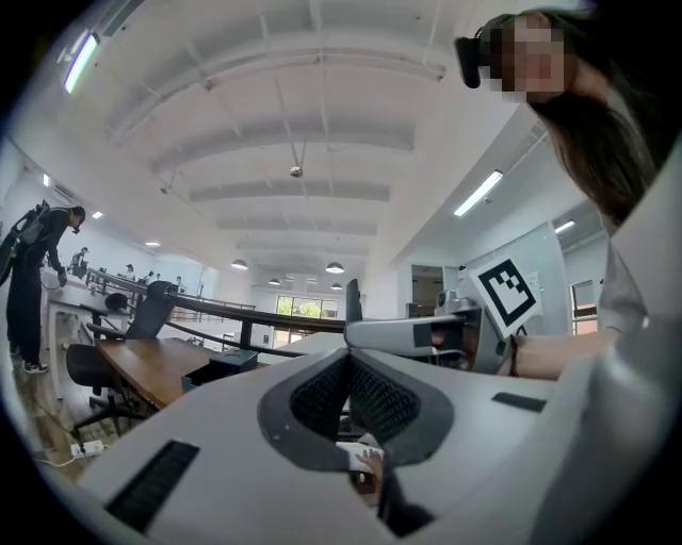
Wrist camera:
Prompt: camera to the surface at (230, 200) distance pls
Answer in metres. Digits only.
Response: 3.44

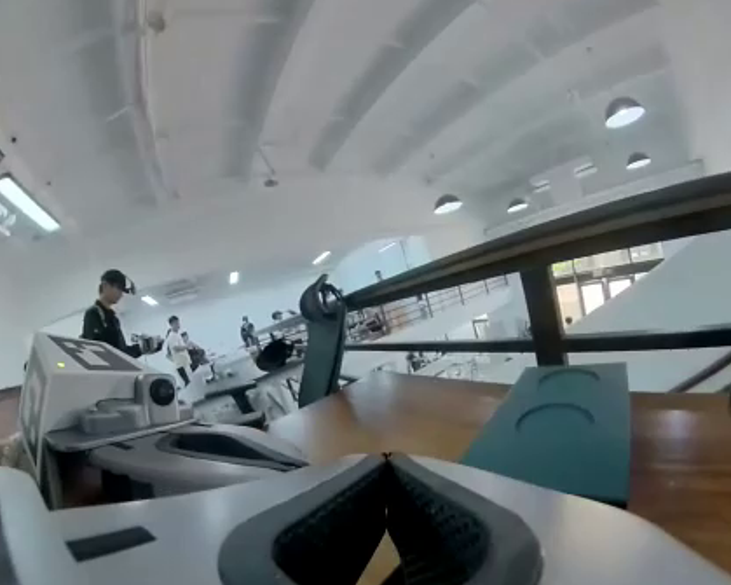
Prompt: camera to the surface at (442, 119) distance pls
Answer in metres. Digits only.
Response: 3.82

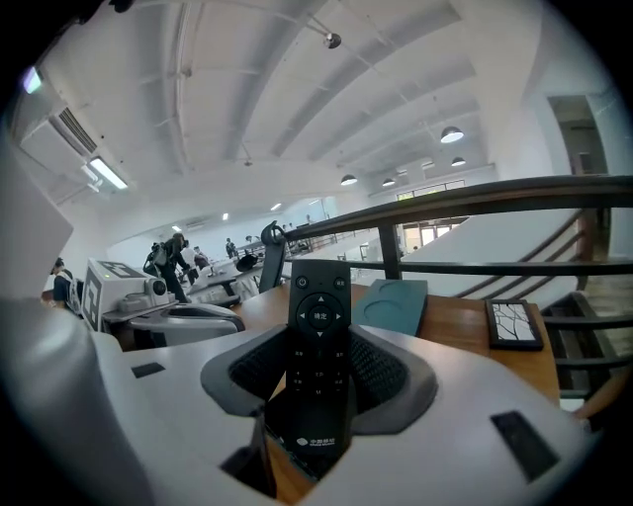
Prompt: camera to the surface at (302, 154) distance pls
Answer in metres. Digits only.
Response: 4.10

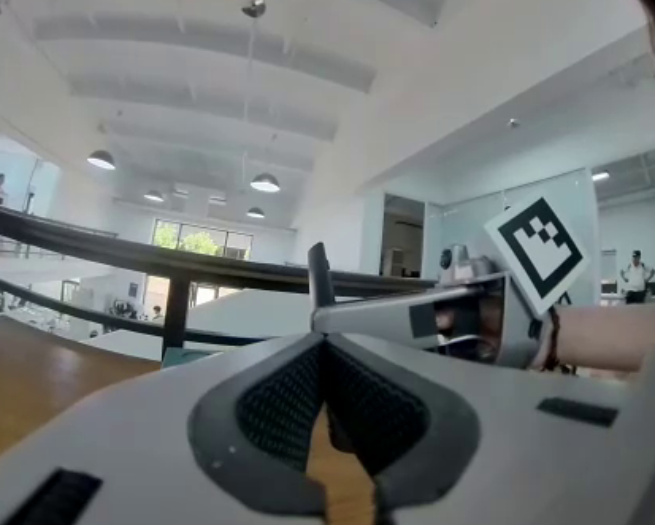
Prompt: camera to the surface at (205, 151) distance pls
Answer in metres. Digits only.
Response: 4.33

